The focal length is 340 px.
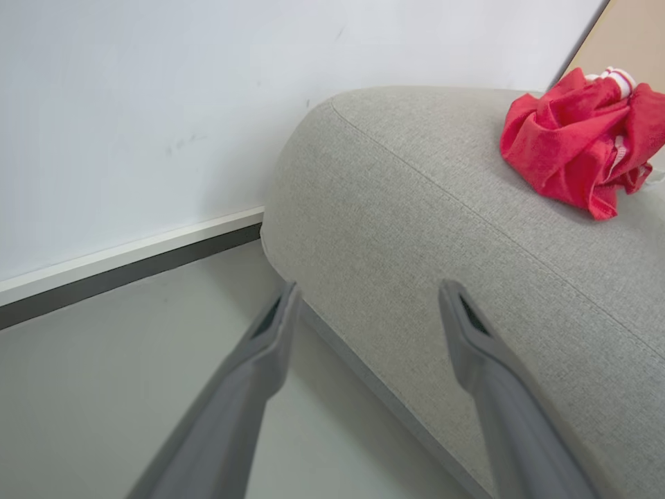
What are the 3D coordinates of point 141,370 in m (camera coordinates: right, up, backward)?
(-0.240, -0.153, -0.432)

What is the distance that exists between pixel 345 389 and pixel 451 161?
34.8 centimetres

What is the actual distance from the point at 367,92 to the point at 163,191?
0.968ft

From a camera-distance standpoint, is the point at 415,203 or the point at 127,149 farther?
the point at 127,149

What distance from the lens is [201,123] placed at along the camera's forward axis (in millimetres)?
445

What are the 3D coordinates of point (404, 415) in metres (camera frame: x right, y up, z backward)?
(0.087, -0.200, -0.390)

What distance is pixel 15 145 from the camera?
328mm

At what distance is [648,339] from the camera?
225 millimetres

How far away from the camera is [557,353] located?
24.5cm

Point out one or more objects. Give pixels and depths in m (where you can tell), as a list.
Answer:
- seat (475, 288)
- dark baseboard (93, 285): 0.477 m

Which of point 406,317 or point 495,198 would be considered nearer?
point 495,198

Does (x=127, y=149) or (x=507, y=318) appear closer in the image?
(x=507, y=318)

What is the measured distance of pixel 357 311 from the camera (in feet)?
1.226

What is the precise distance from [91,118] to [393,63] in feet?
1.578

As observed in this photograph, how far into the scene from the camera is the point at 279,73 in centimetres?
47.3

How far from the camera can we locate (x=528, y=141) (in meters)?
0.291

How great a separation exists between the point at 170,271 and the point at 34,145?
0.258 metres

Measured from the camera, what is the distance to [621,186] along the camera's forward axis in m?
0.309
